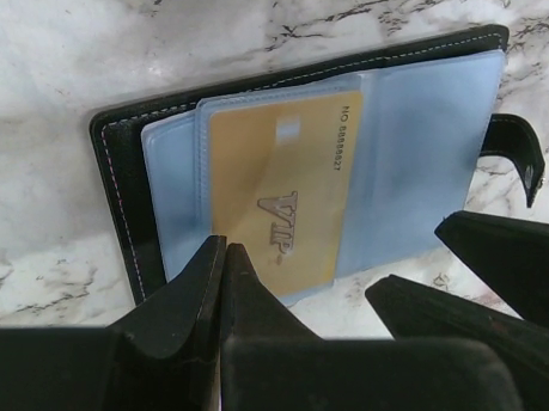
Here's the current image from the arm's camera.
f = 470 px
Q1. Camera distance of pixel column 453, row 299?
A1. Somewhere near 13.6 centimeters.

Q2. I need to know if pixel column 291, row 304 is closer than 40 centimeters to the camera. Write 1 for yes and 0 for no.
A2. 1

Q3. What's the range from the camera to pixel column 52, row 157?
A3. Estimated at 13.0 centimeters.

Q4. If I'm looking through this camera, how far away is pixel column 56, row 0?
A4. Depth: 11.0 centimeters.

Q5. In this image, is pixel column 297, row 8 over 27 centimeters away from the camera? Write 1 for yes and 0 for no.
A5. 0

